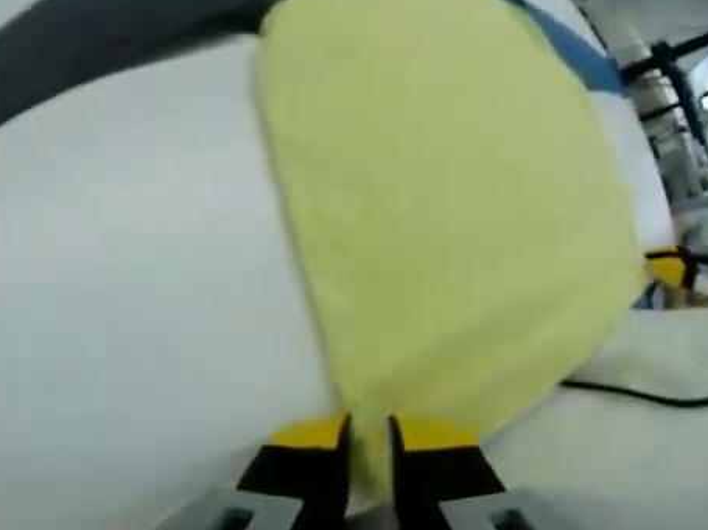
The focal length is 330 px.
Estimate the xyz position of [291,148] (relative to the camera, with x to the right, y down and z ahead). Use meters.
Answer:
(-0.028, -0.051, 0.138)

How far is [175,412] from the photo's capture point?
0.105 metres

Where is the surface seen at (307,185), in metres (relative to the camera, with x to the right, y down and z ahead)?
(-0.020, -0.034, 0.138)

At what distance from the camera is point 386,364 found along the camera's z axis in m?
0.140

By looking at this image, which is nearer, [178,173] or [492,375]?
[178,173]

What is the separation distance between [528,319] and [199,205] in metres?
0.185

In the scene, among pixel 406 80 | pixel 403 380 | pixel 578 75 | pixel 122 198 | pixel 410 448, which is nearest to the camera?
pixel 410 448

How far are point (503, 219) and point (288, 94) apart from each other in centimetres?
13.8

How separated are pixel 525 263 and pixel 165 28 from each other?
248 millimetres

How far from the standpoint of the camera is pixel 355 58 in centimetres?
15.8

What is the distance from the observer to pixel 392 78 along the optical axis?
0.542ft

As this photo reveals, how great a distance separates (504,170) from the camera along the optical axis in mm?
189

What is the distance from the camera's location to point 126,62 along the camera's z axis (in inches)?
4.39

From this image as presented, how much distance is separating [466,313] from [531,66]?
250 mm

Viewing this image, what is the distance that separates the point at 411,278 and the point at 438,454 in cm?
8.5

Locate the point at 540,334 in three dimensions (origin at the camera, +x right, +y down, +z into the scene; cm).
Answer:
(11.7, 4.4, 18.2)

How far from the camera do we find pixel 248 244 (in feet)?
0.417

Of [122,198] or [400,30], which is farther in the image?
[400,30]

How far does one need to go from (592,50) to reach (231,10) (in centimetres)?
57.0

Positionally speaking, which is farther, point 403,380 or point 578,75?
point 578,75

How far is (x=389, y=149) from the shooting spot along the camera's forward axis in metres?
0.157

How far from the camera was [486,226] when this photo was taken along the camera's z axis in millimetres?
174

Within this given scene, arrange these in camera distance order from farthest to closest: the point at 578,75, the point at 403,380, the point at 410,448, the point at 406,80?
the point at 578,75 → the point at 406,80 → the point at 403,380 → the point at 410,448
